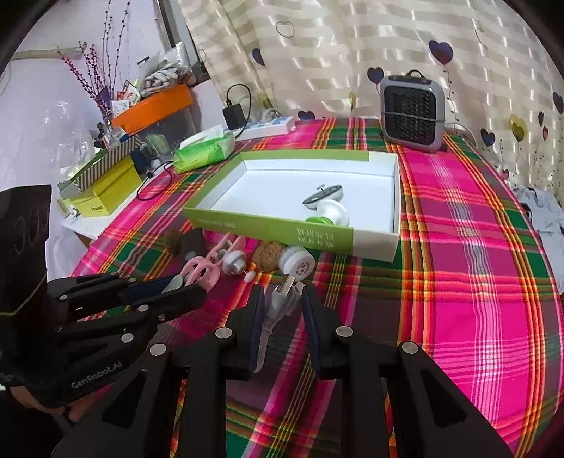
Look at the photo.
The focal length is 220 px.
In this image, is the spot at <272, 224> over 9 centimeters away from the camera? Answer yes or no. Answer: yes
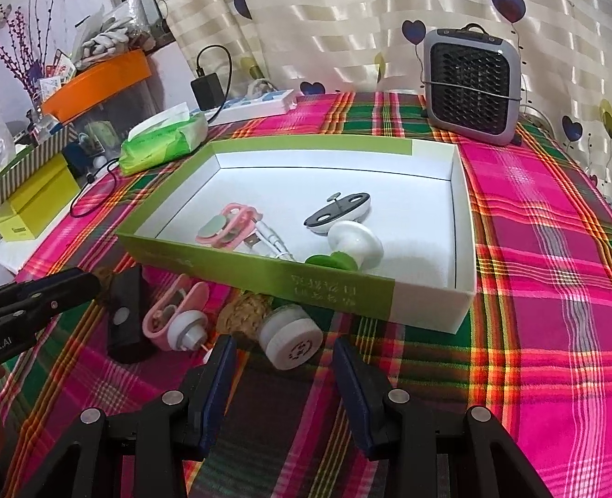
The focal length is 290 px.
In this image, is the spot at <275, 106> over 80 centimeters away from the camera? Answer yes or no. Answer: no
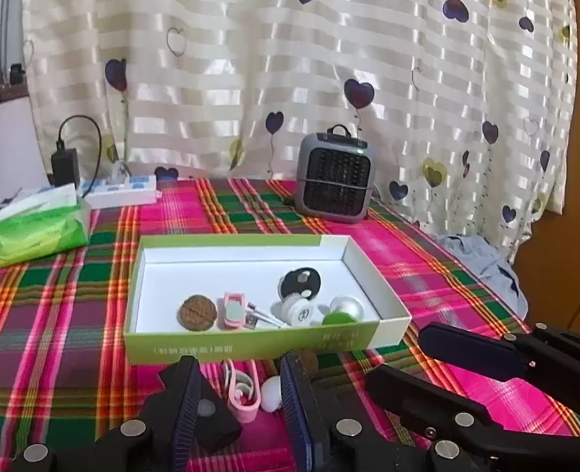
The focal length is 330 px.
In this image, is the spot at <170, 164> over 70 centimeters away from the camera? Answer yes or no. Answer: no
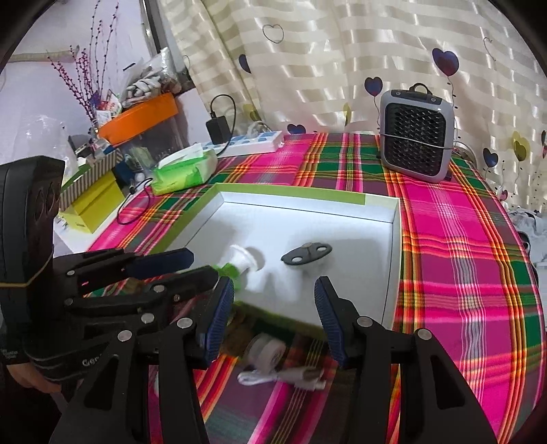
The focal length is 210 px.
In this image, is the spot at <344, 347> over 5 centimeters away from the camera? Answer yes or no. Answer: yes
